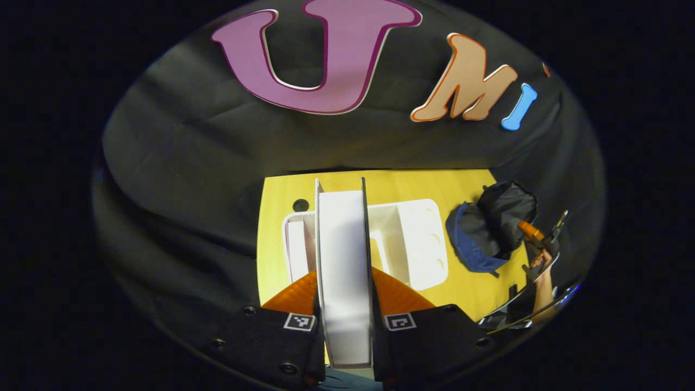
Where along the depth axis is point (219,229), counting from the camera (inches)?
19.7 in
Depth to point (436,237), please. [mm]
357 mm
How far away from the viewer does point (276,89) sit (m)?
0.242 m
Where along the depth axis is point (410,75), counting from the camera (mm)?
229 mm
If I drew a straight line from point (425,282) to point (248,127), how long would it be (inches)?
21.7 in
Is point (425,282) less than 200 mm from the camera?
No
